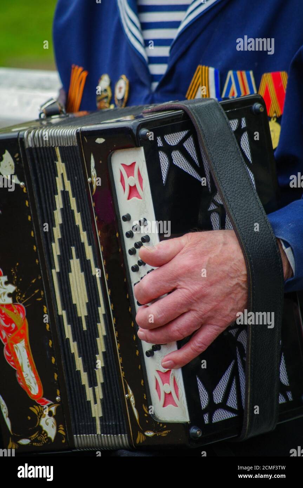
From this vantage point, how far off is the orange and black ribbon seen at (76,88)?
107.1 cm
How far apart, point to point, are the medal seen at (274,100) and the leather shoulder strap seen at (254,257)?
18.6 cm
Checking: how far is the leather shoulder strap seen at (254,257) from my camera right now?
77.2 cm
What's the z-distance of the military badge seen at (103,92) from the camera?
102.8 cm
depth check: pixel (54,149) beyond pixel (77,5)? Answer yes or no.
no
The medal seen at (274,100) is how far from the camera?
87.3 cm
